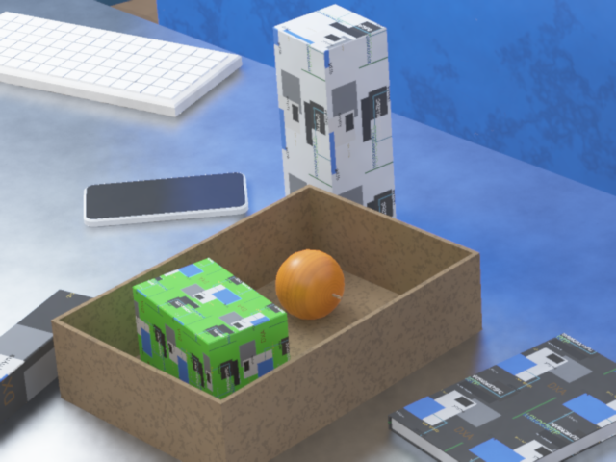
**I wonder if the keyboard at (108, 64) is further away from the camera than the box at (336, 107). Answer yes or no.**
Yes

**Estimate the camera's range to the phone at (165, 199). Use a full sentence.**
The depth at the phone at (165, 199) is 2.40 m.

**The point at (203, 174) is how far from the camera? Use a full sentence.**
The distance from the camera to the point at (203, 174) is 2.46 m.

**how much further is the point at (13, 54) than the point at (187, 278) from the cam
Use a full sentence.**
The point at (13, 54) sits deeper in the scene than the point at (187, 278), by 0.61 m.

